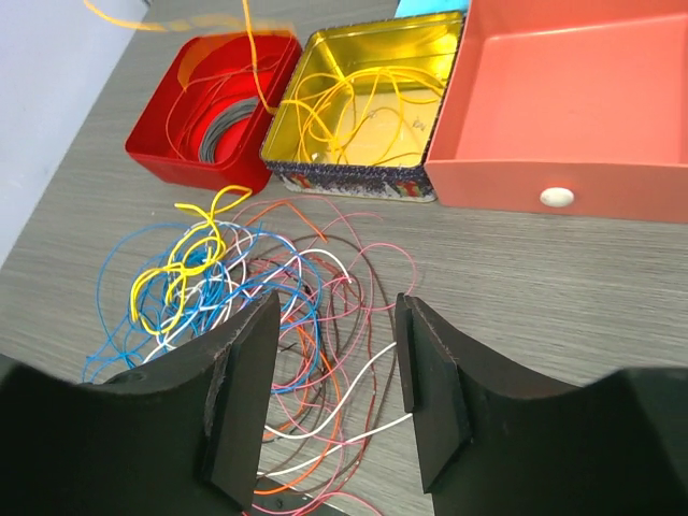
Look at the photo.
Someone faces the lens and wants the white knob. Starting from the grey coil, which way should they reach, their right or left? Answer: Left
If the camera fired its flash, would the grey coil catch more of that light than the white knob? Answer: No
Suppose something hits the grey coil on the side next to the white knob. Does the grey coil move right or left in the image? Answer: Left
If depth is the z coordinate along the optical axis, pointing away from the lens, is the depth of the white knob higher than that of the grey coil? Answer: No
